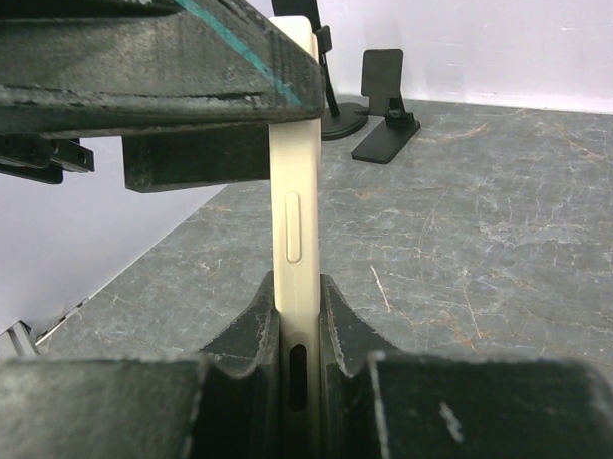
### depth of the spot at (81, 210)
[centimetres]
61.0

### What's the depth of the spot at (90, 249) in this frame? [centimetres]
63.6

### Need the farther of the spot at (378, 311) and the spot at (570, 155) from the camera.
spot at (570, 155)

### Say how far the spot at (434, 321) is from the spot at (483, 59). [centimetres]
46.4

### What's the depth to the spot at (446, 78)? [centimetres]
68.6

